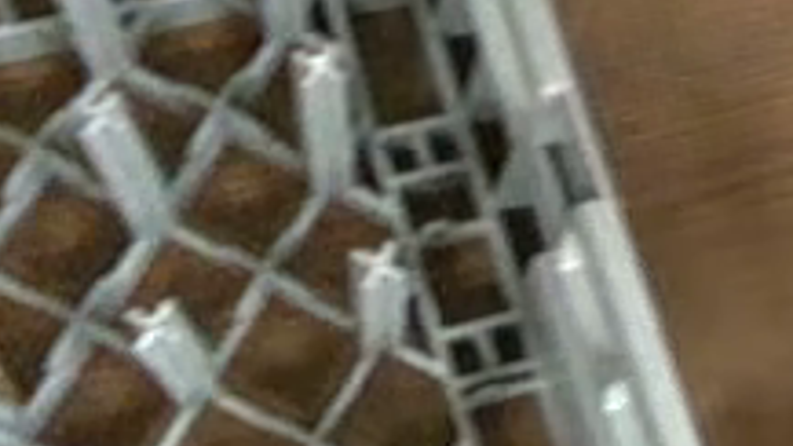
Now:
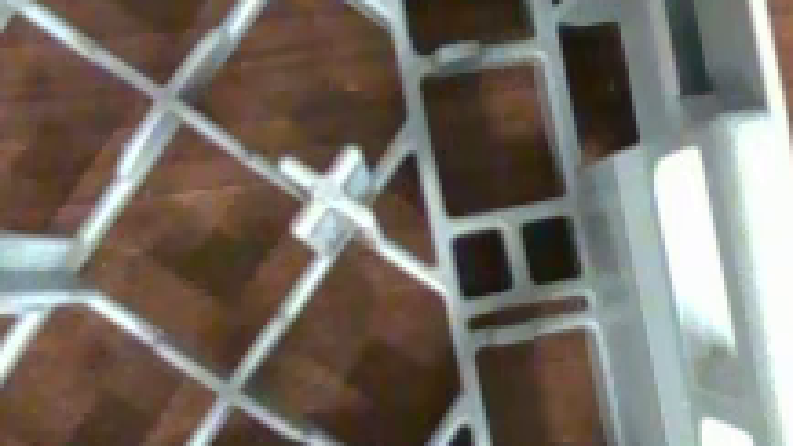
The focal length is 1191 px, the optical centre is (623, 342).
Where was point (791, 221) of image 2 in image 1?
[622, 252]
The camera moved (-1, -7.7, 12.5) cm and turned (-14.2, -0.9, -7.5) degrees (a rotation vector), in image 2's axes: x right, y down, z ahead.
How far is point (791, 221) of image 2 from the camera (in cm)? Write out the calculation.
Match in image 1: (622, 252)
Lens distortion: small
Corrected for the turn = (622, 252) rotated by (14.2, 0.9, 7.5) degrees = (674, -54)
Disparity in y = -54 - 221 = -275 px
Pixels from centre = -54 - 342 = -396 px
Depth = (focal length * move down - pixels from centre * move ahead) / disparity = (1191 * (-7.7) - (-396) * 12.5) / (-275) = (-9170.7 - (-4950)) / (-275) = -4220.7 / (-275) = 15.3 cm
